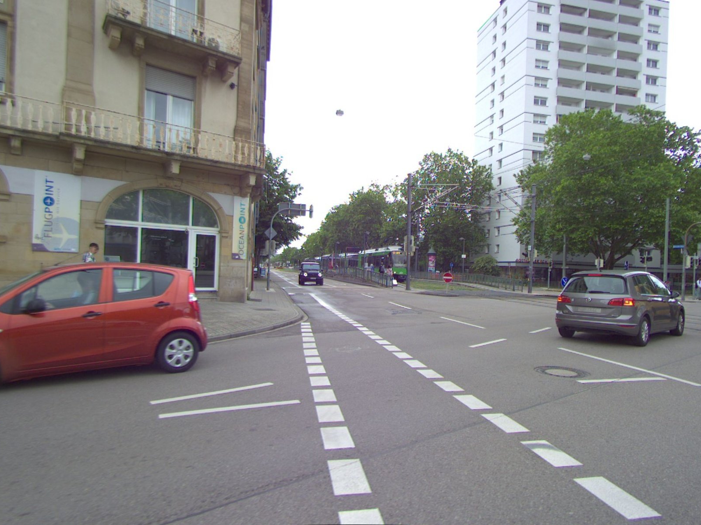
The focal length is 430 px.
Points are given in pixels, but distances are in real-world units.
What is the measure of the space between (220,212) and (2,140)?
244 inches

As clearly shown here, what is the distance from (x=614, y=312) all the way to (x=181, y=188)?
43.5 feet

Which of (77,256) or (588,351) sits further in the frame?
(77,256)

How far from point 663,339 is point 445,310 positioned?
6710 millimetres

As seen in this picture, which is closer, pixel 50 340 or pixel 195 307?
pixel 50 340

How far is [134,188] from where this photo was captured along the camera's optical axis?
14.1 metres

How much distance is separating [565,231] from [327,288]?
4550 cm

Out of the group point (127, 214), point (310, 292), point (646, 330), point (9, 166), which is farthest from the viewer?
point (310, 292)

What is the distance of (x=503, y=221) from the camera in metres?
70.3

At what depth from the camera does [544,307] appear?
634 inches

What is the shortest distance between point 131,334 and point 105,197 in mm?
9144

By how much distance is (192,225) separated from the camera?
49.7 ft

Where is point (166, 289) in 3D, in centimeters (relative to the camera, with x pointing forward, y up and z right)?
(636, -38, -269)

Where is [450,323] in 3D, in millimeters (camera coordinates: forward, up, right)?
(11374, -1554, 2650)

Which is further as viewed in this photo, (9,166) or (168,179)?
(168,179)

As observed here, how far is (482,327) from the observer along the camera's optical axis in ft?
34.7

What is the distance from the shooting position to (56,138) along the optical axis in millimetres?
12229

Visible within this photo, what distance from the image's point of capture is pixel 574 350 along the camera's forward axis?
7824mm

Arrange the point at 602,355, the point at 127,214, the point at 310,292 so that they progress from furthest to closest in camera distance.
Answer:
1. the point at 310,292
2. the point at 127,214
3. the point at 602,355

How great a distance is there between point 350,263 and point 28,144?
1430 inches

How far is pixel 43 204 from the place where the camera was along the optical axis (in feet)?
40.9

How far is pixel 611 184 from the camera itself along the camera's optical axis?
1824 inches

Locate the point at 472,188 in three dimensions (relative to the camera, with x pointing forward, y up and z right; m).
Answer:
(75.44, 12.39, 21.41)
